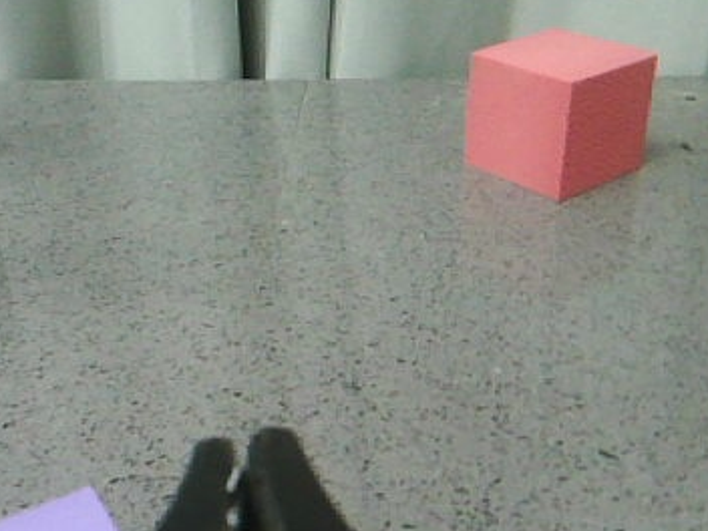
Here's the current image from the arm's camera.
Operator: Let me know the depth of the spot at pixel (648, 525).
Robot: 29.9 cm.
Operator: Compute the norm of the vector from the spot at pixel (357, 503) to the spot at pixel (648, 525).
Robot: 8.3 cm.
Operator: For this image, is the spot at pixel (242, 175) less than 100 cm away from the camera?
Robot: Yes.
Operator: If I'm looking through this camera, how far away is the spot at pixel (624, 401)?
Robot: 34.9 cm.
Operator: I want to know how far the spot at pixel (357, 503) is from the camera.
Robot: 30.3 cm.
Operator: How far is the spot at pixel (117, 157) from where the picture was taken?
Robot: 53.0 cm.
